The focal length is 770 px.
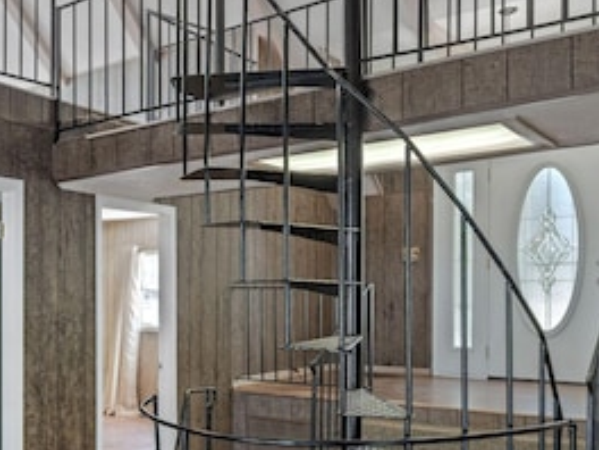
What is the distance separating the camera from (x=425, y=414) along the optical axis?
17.7 ft

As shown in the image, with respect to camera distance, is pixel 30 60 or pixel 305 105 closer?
pixel 305 105

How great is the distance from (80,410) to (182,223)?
1840mm

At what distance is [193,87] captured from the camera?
3.47 metres

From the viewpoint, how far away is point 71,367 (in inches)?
190

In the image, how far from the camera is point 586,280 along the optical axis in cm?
674

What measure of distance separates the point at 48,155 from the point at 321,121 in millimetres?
1867

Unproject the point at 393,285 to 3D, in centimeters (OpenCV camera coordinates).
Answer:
(91, 63, 801)

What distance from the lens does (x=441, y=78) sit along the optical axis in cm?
360

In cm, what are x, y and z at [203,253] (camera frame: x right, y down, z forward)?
(-81, 24, 631)

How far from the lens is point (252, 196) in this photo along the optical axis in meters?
6.57

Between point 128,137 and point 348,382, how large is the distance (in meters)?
1.95

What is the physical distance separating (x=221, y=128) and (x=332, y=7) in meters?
4.34

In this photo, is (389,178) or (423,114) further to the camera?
(389,178)

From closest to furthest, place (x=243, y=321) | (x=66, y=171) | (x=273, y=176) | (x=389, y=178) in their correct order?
(x=273, y=176) < (x=66, y=171) < (x=243, y=321) < (x=389, y=178)

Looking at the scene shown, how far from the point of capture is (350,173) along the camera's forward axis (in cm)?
359

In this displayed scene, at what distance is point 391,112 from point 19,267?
2359 mm

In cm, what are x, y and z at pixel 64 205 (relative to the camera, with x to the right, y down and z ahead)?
(-153, -13, 485)

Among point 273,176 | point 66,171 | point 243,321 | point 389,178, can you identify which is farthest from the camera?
point 389,178

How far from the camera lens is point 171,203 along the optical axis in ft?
19.4

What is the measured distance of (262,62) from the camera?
7.58 meters

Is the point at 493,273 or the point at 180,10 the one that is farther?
the point at 493,273

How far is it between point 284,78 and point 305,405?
334cm
